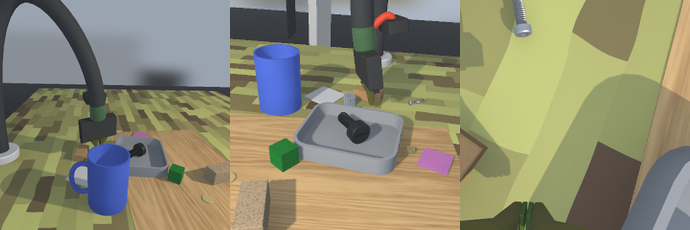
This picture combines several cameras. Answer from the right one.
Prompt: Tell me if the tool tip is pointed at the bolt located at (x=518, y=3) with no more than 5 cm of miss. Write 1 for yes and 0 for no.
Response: 0

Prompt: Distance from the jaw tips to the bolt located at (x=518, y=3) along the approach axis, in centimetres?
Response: about 2.0 cm

